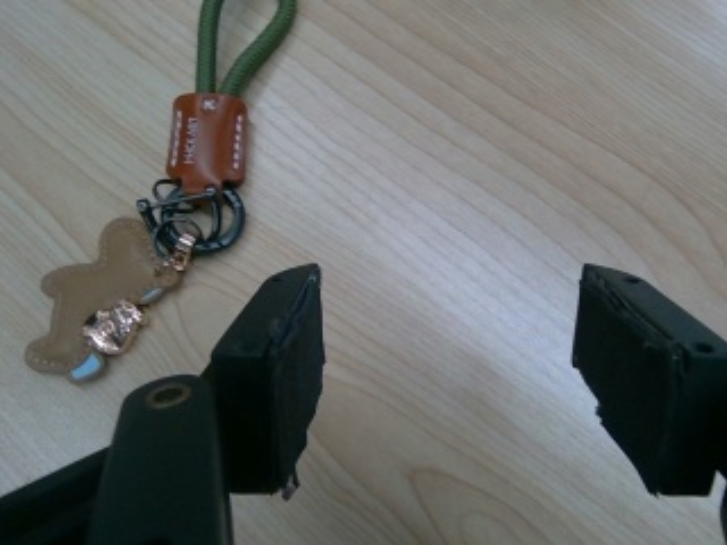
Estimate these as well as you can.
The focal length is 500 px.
When handing tools across in bottom-to-top image order, which of the brown leather tag at (x=210, y=116) or the tan leather charm at (x=89, y=289) passes over first? the tan leather charm
If the image were rotated a full 360 degrees, which side would the tan leather charm at (x=89, y=289) be on, left or right? left
